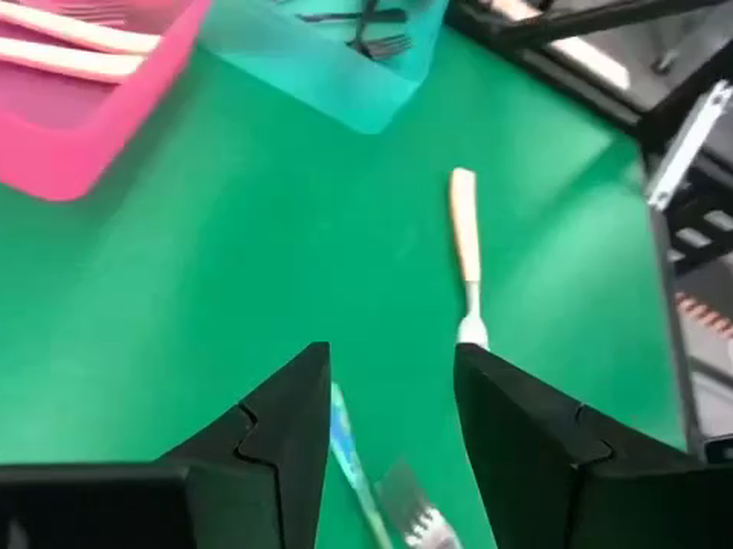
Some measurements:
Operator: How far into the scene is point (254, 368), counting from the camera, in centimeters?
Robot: That's 27.5 centimeters.
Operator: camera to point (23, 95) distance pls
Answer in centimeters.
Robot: I'd estimate 29.3 centimeters.
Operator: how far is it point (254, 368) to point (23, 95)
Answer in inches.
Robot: ~8.6 inches
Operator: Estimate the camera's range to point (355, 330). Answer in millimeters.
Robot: Looks like 317 millimeters.
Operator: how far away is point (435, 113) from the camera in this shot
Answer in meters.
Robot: About 0.476 meters from the camera.
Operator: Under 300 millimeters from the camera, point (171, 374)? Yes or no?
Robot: Yes.
